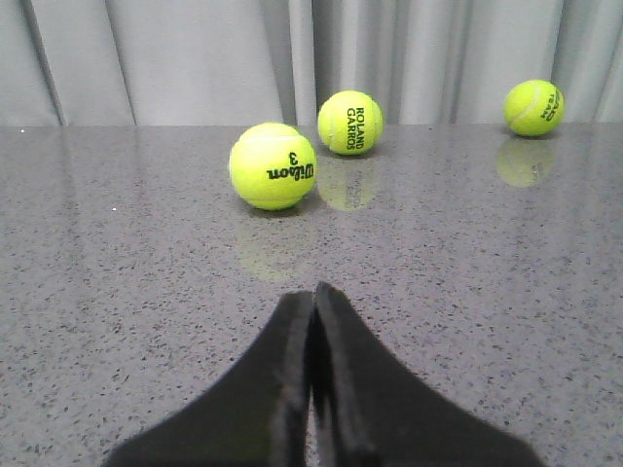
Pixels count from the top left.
Question: Can you tell how much farther the camera is from point [169, 201] than from the Wilson ball @ [272, 165]? In cm, please. Just the number.
Answer: 5.9

Question: Can you tell how much farther the camera is from point [298, 97] than from point [42, 420]? In cm, please. Just the number.
Answer: 43.7

Question: Can you tell how much farther the camera is from point [547, 62] than from point [582, 358]? In cm, please. Just the number.
Answer: 39.8

Question: Can you tell how much farther the camera is from point [77, 51] than from point [314, 197]? In cm, please. Just the number.
Answer: 18.6

Question: Taking depth into account, what's the distance between point [314, 197] and the Wilson ball @ [272, 165]? In cm, please. Just the number.
Answer: 7.5

Question: Say how far point [42, 420] is from point [582, 358]. In cm, please. Just the number.
Answer: 23.7

Question: Please give distance of point [169, 201] from point [77, 51]. In cm, please. Just the number.
Answer: 32.0

Question: What is the true 3D distance from point [547, 62] to point [298, 97]? In cm, please. Just the number.
Answer: 32.5

